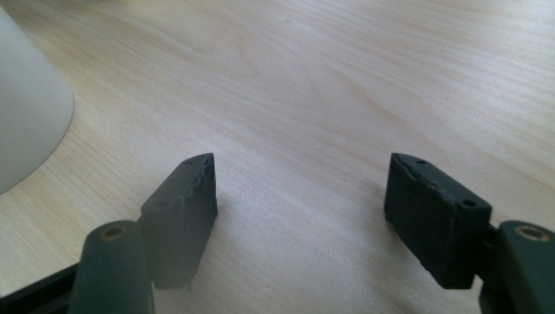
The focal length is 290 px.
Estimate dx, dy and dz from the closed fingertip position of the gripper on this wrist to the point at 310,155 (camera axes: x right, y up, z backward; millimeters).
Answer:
(5, 7, -6)

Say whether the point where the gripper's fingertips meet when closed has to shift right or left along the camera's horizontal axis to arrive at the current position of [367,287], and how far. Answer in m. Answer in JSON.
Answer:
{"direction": "right", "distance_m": 0.021}

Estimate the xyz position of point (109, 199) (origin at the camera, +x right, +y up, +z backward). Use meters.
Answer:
(-0.065, -0.017, -0.110)

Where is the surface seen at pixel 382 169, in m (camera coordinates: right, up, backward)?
(0.043, -0.005, -0.115)

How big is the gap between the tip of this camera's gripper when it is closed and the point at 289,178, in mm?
4

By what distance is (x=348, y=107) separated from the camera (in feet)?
0.43

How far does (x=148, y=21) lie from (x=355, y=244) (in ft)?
0.54

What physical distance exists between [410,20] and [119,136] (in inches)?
6.56

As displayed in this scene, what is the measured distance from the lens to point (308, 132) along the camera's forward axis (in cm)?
12.4

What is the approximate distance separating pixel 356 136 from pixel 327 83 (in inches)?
1.29

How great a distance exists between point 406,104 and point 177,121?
0.11m

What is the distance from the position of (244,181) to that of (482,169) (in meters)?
0.10

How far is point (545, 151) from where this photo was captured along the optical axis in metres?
0.12

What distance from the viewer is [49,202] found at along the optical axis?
0.358 feet

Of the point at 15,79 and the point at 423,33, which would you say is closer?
the point at 15,79

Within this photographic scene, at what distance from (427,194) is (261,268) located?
0.189 feet

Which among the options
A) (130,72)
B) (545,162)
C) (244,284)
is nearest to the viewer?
(244,284)

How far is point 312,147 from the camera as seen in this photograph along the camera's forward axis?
12.1 cm

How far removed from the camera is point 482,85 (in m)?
0.14

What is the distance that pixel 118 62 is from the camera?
14.8 cm

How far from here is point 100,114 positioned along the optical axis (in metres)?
0.13

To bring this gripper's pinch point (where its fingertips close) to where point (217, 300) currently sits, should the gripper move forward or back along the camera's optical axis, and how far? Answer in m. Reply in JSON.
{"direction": "back", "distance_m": 0.021}

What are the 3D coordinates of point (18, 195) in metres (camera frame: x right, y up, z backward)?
(-0.101, -0.015, -0.111)

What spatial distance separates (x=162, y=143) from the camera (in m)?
0.12

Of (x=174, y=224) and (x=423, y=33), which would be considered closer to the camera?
(x=174, y=224)

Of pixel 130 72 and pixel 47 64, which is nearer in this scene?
pixel 47 64

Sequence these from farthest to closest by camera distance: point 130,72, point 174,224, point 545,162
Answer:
1. point 130,72
2. point 545,162
3. point 174,224
